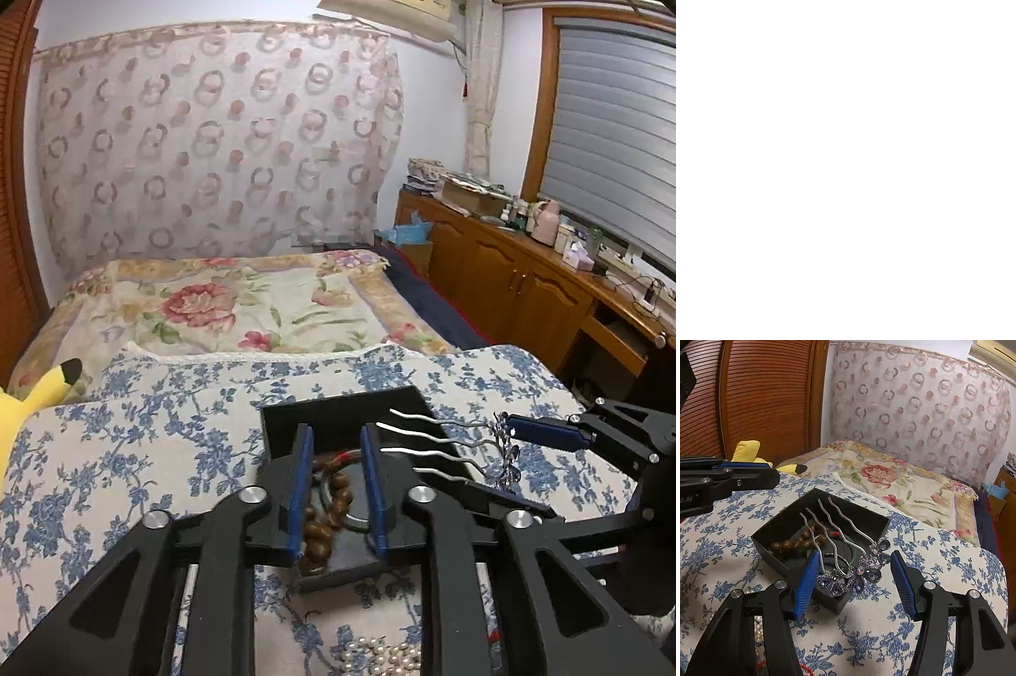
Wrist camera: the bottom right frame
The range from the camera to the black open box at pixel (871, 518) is 0.214 m.
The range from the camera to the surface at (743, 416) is 0.627 m.
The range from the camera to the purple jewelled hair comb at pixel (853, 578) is 0.105 m.
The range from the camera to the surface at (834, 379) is 1.614 m.
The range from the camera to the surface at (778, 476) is 0.130 m.
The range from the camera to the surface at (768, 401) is 0.728 m.
